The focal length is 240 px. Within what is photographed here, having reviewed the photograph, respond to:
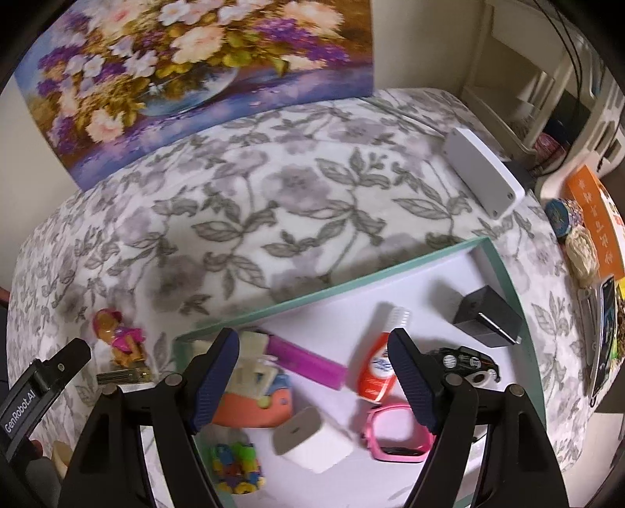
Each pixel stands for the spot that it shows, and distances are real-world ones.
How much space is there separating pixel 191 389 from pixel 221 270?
0.160 meters

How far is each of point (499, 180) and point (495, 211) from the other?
0.038 meters

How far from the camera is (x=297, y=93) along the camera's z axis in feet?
0.946

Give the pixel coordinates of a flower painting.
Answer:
(195, 67)

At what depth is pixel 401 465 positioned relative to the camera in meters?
0.139

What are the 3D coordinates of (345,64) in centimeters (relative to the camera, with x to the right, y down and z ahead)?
(5.0, -29.5, 25.2)

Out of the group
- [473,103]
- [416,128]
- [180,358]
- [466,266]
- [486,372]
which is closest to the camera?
[486,372]

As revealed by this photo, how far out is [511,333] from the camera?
0.135 meters

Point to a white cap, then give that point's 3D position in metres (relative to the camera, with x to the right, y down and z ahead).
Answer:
(398,318), at (0.066, 0.038, 0.171)

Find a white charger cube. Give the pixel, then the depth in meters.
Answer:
[311, 444], 0.121 meters

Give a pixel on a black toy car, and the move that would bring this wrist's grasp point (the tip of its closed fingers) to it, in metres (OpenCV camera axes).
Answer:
(467,362), offset (0.114, 0.032, 0.011)

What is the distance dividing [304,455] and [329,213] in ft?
0.673

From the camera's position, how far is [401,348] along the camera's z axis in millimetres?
95

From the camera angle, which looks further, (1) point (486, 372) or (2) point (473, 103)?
(2) point (473, 103)

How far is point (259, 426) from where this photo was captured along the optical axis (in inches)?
5.77

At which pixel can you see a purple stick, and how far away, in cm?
[309, 362], 17.2 cm

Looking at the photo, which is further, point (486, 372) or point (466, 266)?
point (466, 266)

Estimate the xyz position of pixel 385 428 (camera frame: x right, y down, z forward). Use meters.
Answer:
(0.059, 0.128, 0.154)

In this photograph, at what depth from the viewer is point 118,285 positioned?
0.221 metres

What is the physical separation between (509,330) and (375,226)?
15.5cm

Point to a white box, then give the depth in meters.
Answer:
(484, 172), 0.199 meters

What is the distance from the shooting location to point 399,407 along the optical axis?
149 millimetres

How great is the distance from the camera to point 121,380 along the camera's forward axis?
16.3cm
